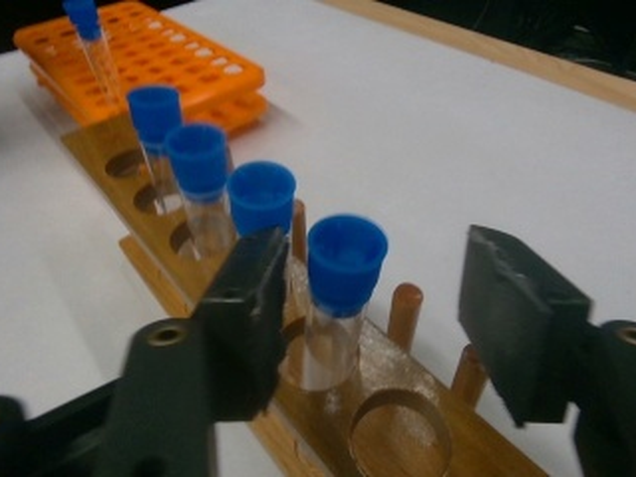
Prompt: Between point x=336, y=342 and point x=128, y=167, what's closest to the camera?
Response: point x=336, y=342

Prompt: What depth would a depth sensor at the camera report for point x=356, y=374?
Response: 4.3 inches

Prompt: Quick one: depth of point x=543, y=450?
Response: 6.8 inches

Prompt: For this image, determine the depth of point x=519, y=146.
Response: 12.5 inches

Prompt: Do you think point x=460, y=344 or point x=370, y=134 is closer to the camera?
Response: point x=460, y=344

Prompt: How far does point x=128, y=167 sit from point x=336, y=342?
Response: 5.4 inches

